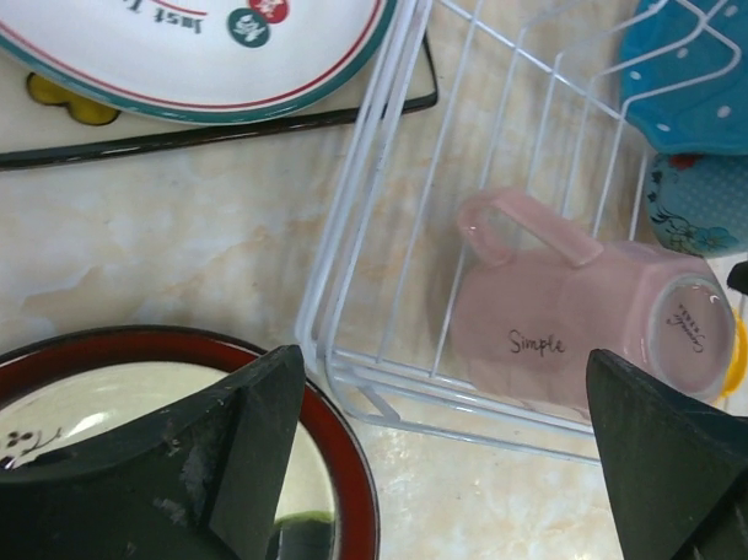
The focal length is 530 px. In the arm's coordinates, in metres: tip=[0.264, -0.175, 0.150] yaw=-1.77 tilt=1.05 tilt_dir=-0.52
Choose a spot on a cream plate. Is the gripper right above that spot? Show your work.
Cream plate: at (101, 398)
Where the gripper would land: (310, 356)
Offset right in the picture ≈ -0.087 m
Offset up in the picture ≈ -0.015 m
Picture right, in the arm's axes = (cos(yaw), sin(yaw)) = (cos(-1.77), sin(-1.77)) = (-0.198, -0.980)
Picture up, in the arm's axes = (-sin(yaw), cos(yaw)) = (0.980, -0.198)
Move = offset right × picture right + offset up × picture up = -0.087 × (-0.198, -0.980) + (-0.015) × (0.980, -0.198) = (0.003, 0.088) m
Goal = tip + move = (0.264, -0.175) + (0.003, 0.088) = (0.267, -0.087) m
Distance to move = √(0.003² + 0.088²) = 0.088 m
Lined up (within 0.02 m)? 0.088 ≥ 0.02, so no
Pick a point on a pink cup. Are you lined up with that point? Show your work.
Pink cup: at (586, 295)
Where the gripper would land: (310, 356)
Offset right in the picture ≈ 0.074 m
Offset up in the picture ≈ 0.025 m
Picture right, in the arm's axes = (cos(yaw), sin(yaw)) = (cos(-1.77), sin(-1.77)) = (-0.198, -0.980)
Picture up, in the arm's axes = (-sin(yaw), cos(yaw)) = (0.980, -0.198)
Move = offset right × picture right + offset up × picture up = 0.074 × (-0.198, -0.980) + 0.025 × (0.980, -0.198) = (0.010, -0.077) m
Goal = tip + move = (0.264, -0.175) + (0.010, -0.077) = (0.274, -0.252) m
Distance to move = √(0.010² + (-0.077)²) = 0.078 m
Lined up (within 0.02 m)? 0.078 ≥ 0.02, so no
